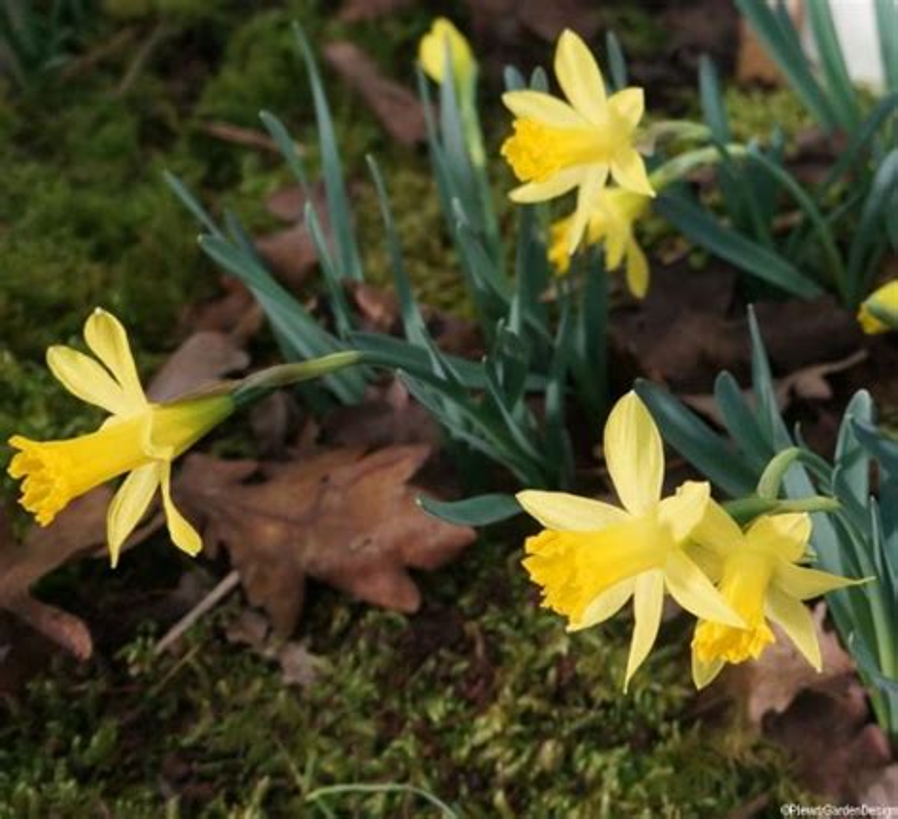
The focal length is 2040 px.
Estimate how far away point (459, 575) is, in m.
0.59
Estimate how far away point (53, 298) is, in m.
0.66
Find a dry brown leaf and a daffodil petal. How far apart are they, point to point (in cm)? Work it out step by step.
Dry brown leaf: at (323, 526), depth ~ 58.5 cm
Daffodil petal: at (633, 454), depth ~ 46.3 cm
Gap in the image plane ~ 8.1 cm
Depth gap = 58.5 - 46.3 = 12.2 cm
Total distance = sqrt(gap in the image plane**2 + depth gap**2) = sqrt(8.1**2 + 12.2**2) = 14.6 cm
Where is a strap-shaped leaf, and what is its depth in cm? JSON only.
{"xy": [698, 442], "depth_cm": 53.0}
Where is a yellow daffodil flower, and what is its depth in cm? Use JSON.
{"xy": [624, 541], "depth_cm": 45.6}
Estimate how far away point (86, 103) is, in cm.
77.4
